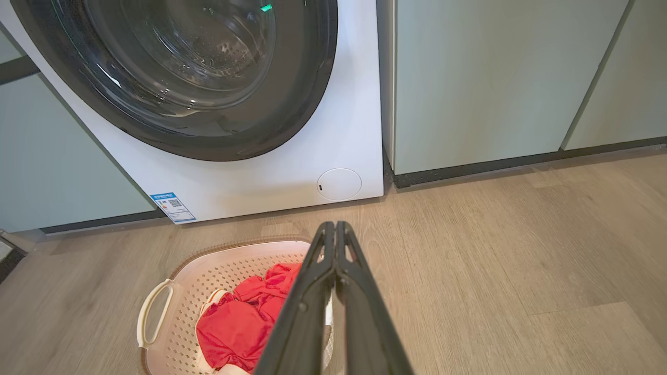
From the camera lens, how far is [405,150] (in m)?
0.61

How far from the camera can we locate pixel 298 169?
2.002 ft

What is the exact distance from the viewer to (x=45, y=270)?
74.6 centimetres

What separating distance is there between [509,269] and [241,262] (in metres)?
0.55

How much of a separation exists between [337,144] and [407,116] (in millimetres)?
161

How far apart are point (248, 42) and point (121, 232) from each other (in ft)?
2.49

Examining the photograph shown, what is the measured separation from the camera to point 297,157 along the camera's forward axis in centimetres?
58.5

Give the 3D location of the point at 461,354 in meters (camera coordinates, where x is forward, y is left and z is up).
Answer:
(0.424, -0.222, -0.286)

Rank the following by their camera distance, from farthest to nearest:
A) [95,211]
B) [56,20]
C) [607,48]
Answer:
[95,211] → [607,48] → [56,20]

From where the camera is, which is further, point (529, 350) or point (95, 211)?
point (95, 211)

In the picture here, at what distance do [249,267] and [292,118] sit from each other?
0.31 meters

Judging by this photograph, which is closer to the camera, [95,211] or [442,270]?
[442,270]

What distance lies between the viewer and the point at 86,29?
39.7cm

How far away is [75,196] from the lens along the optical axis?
66.4cm

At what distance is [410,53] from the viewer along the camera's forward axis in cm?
46.3

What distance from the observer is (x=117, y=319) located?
1.912 ft

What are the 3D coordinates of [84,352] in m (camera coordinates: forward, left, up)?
(0.532, 0.540, -0.367)

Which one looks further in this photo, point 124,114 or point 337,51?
point 124,114

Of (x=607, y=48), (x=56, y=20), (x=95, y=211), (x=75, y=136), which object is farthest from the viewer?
(x=95, y=211)

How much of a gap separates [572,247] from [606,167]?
341mm

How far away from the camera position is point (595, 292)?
450mm

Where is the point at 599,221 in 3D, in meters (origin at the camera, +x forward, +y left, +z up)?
(0.556, -0.613, -0.081)

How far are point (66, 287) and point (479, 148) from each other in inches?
45.64
